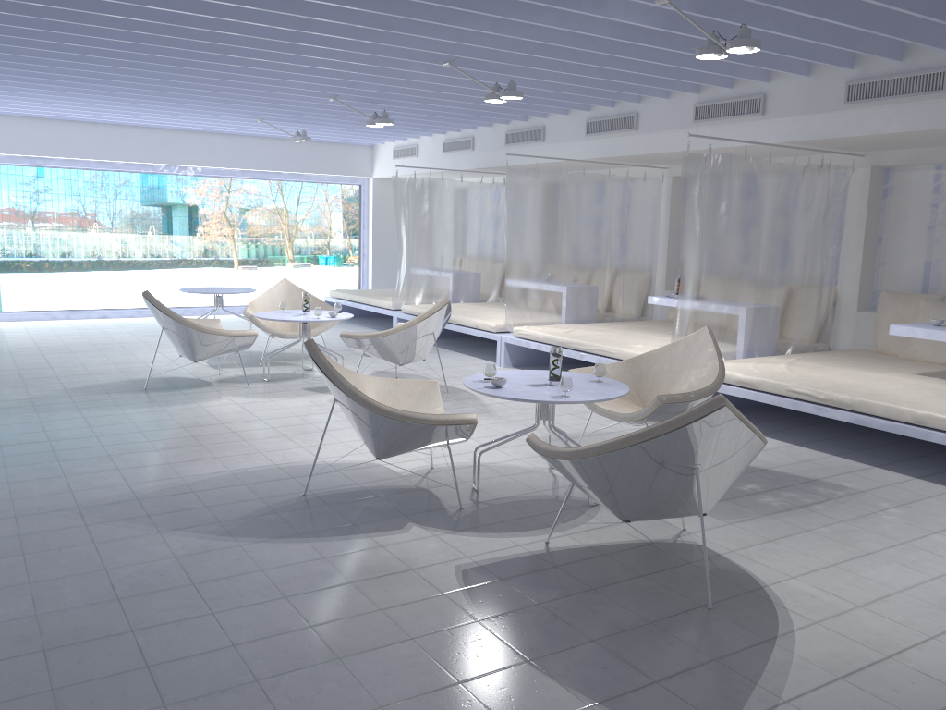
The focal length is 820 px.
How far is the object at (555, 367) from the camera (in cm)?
408.3
